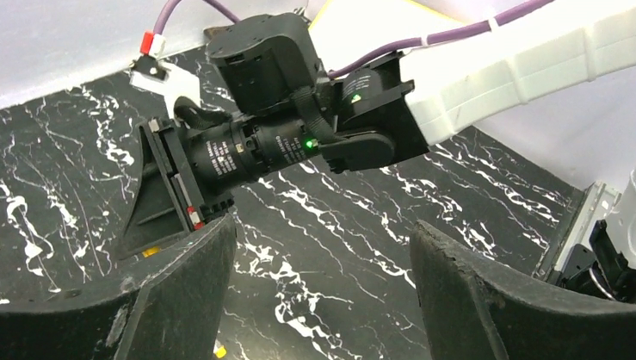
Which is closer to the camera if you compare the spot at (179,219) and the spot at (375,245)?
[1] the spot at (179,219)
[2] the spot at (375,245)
[1] the spot at (179,219)
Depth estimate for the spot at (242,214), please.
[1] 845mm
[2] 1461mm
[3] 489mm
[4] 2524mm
[3] 489mm
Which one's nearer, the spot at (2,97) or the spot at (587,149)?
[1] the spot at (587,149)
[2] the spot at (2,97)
[2] the spot at (2,97)
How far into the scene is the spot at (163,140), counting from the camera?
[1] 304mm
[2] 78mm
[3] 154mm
[1] 304mm
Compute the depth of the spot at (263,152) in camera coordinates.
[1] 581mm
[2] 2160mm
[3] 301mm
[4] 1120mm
[3] 301mm
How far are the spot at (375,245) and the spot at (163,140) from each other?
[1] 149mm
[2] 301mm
[2] 301mm
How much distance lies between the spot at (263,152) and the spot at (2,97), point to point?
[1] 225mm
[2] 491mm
[2] 491mm
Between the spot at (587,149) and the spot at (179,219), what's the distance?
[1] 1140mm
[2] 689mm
[2] 689mm
